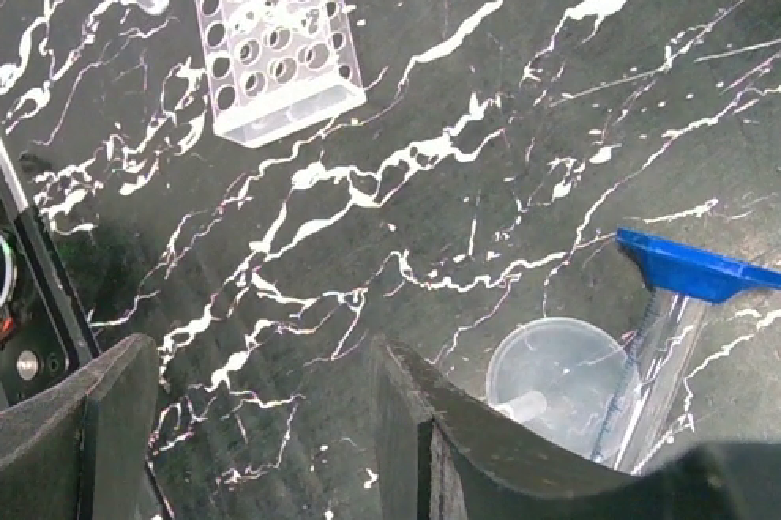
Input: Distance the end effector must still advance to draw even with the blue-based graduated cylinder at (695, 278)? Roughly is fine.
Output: Estimated 3 inches.
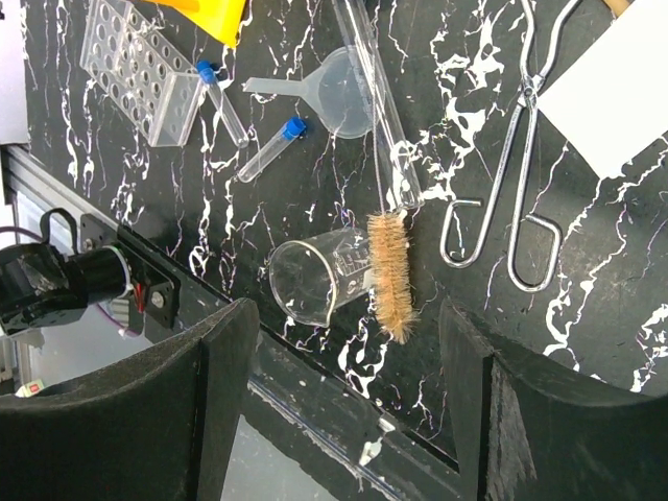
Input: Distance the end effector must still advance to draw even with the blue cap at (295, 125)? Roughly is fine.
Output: Estimated 9 inches.
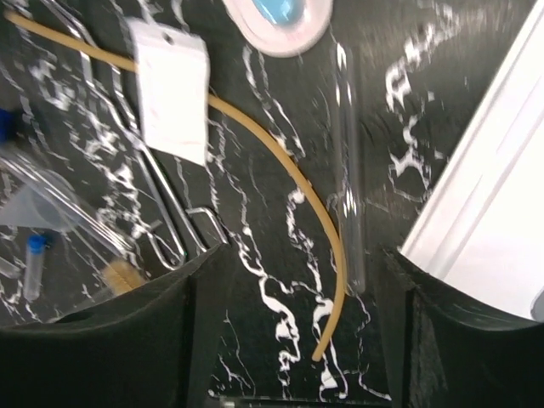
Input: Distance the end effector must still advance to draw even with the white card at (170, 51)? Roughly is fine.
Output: Estimated 7 inches.
